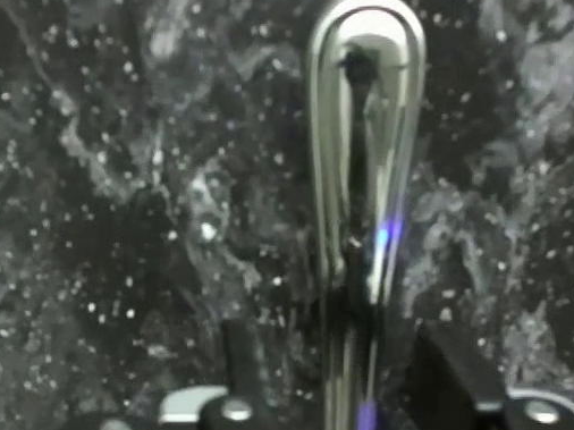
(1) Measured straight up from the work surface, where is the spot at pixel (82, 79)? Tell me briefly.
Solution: It's 0.00 m up.
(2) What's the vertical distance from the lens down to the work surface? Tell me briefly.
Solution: It's 0.16 m up.
